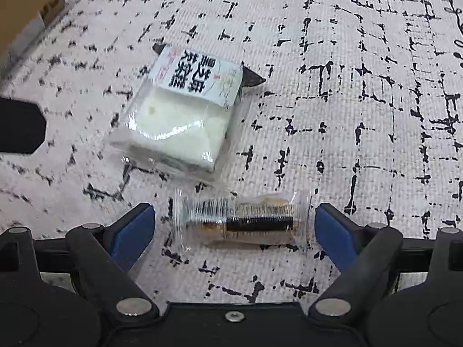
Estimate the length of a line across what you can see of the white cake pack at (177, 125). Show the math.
Real span ~ 6.8 cm
Edges: (158, 169), (208, 55)
Span in the image = sqrt((208 - 158)**2 + (169 - 55)**2) = 124 px
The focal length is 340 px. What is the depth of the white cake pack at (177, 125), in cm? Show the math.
Distance from the camera = focal length * real span / span in the image = 340 * 6.8 / 124 = 18.6 cm
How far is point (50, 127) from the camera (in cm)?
19.7
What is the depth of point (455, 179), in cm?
15.1
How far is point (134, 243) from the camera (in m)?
0.11
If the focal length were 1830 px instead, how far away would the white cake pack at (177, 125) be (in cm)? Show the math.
Distance from the camera = focal length * real span / span in the image = 1830 * 6.8 / 124 = 100.4 cm
